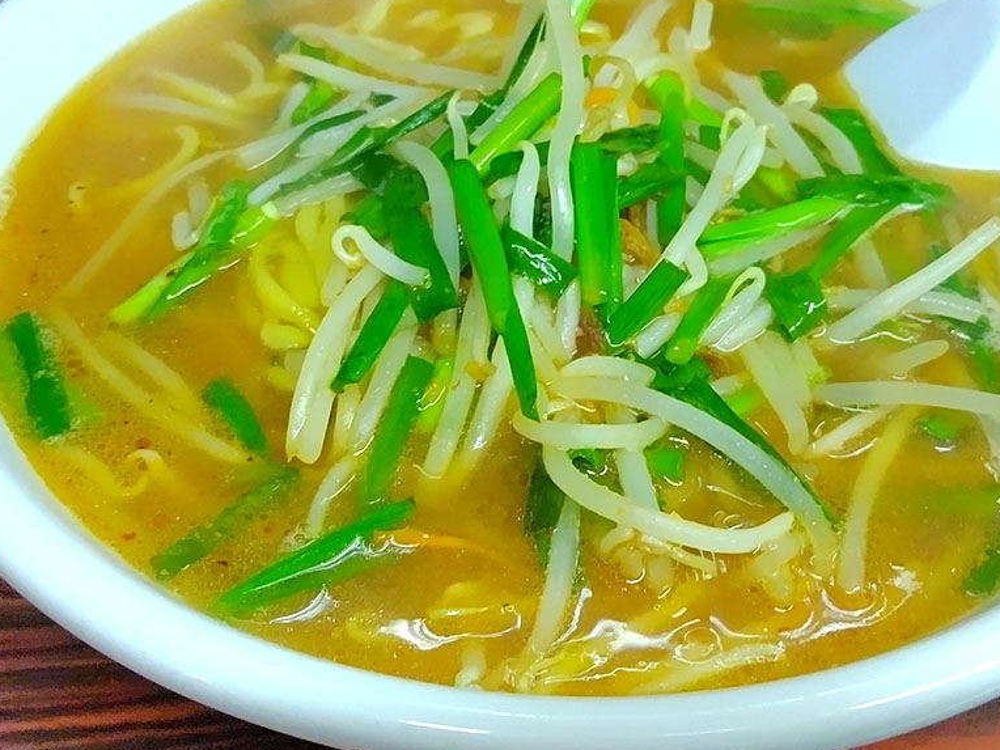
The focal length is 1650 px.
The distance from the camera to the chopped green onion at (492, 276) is 24.4 centimetres.
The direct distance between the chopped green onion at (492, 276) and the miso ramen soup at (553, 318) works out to 1.3 centimetres.
